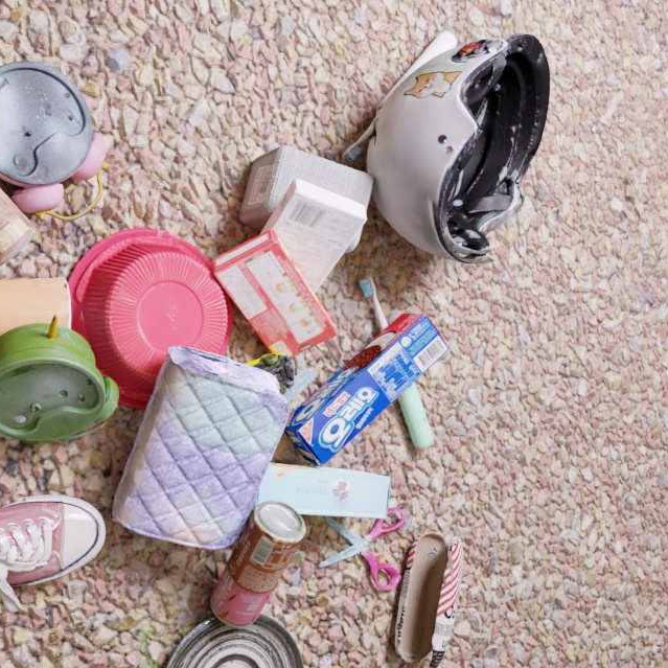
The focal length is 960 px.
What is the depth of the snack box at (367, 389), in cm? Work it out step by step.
Edge pixels: (297, 449), (434, 325)
Actual span across the line of sight: about 21.1 cm
Apparent span = sqrt((434 - 297)^2 + (449 - 325)^2) = 185 px
Distance = focal length * actual span / apparent span = 960 * 21.1 / 185 = 109.5 cm
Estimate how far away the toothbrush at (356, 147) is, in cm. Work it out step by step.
Edge pixels: (453, 32), (341, 160)
Actual span across the line of sight: about 20.3 cm
Apparent span = sqrt((453 - 341)^2 + (160 - 32)^2) = 170 px
Distance = focal length * actual span / apparent span = 960 * 20.3 / 170 = 114.6 cm
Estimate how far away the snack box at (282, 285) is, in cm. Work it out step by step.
Edge pixels: (240, 244), (306, 346)
Actual span across the line of sight: about 13.0 cm
Apparent span = sqrt((306 - 240)^2 + (346 - 244)^2) = 121 px
Distance = focal length * actual span / apparent span = 960 * 13.0 / 121 = 103.1 cm
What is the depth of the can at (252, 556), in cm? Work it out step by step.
Edge pixels: (288, 505), (222, 622)
Actual span across the line of sight: about 14.1 cm
Apparent span = sqrt((288 - 222)^2 + (622 - 505)^2) = 134 px
Distance = focal length * actual span / apparent span = 960 * 14.1 / 134 = 101.0 cm
